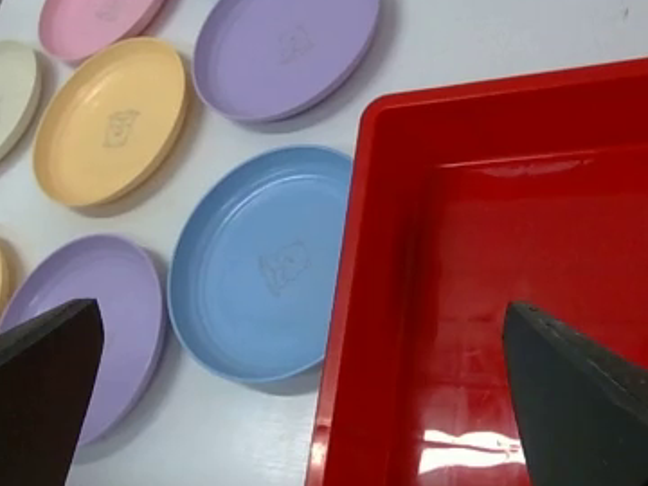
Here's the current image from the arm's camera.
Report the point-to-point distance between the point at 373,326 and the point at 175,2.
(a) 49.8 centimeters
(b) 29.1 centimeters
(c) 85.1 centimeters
a
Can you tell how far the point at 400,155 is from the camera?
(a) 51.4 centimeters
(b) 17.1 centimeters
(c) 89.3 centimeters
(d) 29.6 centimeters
a
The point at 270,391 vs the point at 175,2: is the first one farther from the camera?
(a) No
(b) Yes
a
